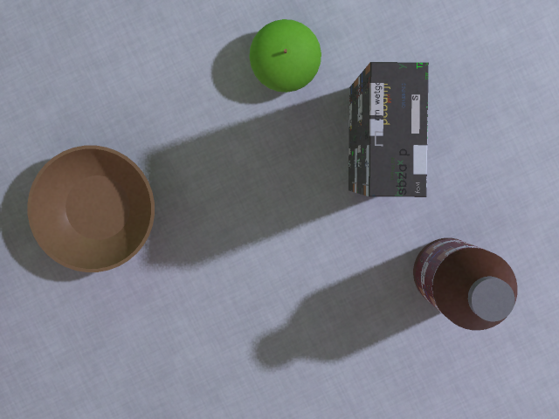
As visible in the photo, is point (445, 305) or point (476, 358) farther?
point (476, 358)

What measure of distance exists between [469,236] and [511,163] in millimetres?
73

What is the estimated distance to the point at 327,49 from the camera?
33.23 inches

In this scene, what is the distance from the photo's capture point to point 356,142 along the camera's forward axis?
75.8 cm

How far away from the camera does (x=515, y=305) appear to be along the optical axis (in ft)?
2.80

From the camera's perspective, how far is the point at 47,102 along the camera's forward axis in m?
0.85

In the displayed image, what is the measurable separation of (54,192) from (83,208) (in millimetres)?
28

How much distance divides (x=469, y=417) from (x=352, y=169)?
9.79 inches

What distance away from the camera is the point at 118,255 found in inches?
32.70

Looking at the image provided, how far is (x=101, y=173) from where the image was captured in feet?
2.77

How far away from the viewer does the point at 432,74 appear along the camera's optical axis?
84.5 cm

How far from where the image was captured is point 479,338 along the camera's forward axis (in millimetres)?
854

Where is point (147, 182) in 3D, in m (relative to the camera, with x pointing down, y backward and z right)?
(-0.022, -0.815, -0.111)

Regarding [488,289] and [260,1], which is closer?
[488,289]

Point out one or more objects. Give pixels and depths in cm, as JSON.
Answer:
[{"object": "box", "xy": [389, 130], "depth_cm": 64.9}]

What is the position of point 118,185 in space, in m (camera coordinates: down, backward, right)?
(-0.021, -0.845, -0.141)

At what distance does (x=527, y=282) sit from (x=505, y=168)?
10.3 cm

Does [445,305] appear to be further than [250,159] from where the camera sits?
No
